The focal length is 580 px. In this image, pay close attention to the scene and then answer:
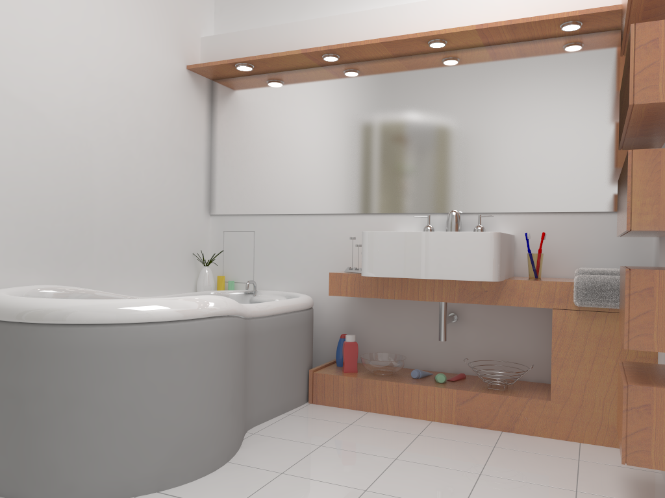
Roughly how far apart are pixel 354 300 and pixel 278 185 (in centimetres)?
86

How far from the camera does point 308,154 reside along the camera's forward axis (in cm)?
349

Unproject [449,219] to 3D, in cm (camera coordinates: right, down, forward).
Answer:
(62, -16, 303)

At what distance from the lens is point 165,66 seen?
3381mm

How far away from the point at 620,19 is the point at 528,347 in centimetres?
164

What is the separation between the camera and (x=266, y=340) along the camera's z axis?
2.75m

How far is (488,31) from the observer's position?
112 inches

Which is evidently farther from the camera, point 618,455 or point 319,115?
point 319,115

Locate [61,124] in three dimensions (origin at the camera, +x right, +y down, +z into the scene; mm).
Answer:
(-1285, -589, 2730)

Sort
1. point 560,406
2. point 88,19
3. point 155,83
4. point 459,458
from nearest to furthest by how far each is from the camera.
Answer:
point 459,458
point 560,406
point 88,19
point 155,83

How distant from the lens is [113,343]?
1.88 m

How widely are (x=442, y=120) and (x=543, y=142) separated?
544mm

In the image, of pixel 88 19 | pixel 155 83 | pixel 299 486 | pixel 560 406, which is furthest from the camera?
pixel 155 83

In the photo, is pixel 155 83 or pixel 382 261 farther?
pixel 155 83

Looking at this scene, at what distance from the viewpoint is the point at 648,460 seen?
1720 millimetres

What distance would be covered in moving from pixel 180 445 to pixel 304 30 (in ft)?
7.92

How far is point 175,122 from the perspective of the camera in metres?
3.46

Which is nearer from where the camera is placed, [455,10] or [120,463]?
[120,463]

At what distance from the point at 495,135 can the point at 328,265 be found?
120 cm

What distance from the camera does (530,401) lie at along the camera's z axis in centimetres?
263

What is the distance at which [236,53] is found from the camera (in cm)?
356

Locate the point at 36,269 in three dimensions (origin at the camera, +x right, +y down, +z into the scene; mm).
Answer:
(-1347, 93, 2622)

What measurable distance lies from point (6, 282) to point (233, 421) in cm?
117
